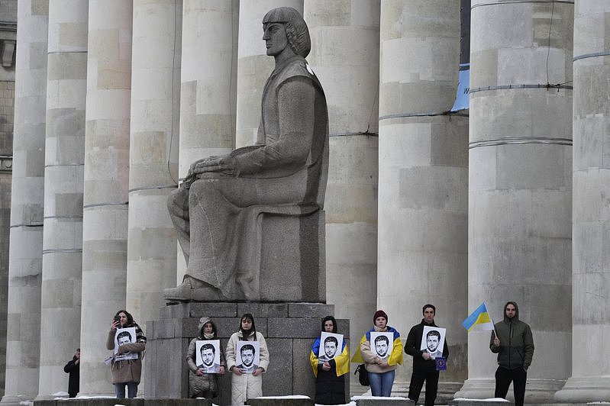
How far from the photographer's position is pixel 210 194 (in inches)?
1134

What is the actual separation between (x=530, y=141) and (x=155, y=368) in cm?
1116

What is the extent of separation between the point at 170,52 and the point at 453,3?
15228 mm

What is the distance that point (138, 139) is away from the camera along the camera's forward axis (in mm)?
57219

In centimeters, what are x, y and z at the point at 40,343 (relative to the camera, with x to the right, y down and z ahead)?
(-845, 451, 6412)

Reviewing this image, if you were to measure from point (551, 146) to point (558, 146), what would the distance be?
152 millimetres

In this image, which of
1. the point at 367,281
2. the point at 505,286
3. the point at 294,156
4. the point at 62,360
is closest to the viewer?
the point at 294,156

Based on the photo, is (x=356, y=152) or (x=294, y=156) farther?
(x=356, y=152)

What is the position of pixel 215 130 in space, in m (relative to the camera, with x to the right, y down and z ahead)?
(-2.38, -1.92, 53.47)

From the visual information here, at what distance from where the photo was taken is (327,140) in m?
29.7

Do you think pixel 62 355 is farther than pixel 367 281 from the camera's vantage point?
Yes

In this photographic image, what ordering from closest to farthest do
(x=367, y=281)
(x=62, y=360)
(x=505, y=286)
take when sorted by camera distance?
(x=505, y=286) → (x=367, y=281) → (x=62, y=360)

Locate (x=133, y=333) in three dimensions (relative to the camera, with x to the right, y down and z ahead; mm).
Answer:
(-3232, 2460, 37875)

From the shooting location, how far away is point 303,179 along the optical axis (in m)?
29.1

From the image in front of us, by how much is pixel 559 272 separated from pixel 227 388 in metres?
10.5

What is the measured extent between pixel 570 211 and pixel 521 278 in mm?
1632

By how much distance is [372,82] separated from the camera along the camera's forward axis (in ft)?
155

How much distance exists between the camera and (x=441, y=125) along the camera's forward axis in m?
43.6

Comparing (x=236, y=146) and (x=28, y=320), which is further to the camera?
(x=28, y=320)

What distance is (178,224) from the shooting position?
2941 cm

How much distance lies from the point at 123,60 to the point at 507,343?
29102 mm

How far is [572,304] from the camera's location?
115 feet

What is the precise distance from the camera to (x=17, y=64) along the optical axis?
2749 inches
